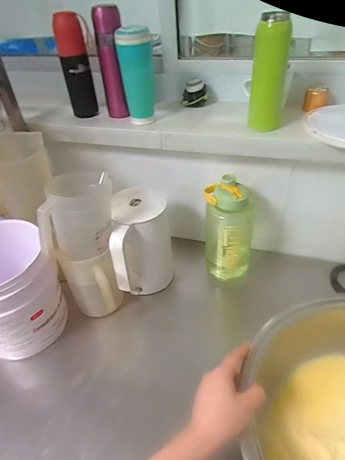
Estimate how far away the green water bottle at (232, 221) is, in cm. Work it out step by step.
Opposite edges: (228, 174), (231, 280)
Physical span parallel to the image plane ≈ 25.8 cm
Span in the image = √((231 - 228)² + (280 - 174)²) = 106 px
Focal length ≈ 320 px
Depth = focal length · physical span / span in the image = 320 · 25.8 / 106 = 77.9 cm
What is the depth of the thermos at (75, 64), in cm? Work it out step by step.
Opposite edges: (63, 11), (90, 117)
Physical span parallel to the image plane ≈ 27.2 cm
Span in the image = √((90 - 63)² + (117 - 11)²) = 109 px
Depth = focal length · physical span / span in the image = 320 · 27.2 / 109 = 79.9 cm
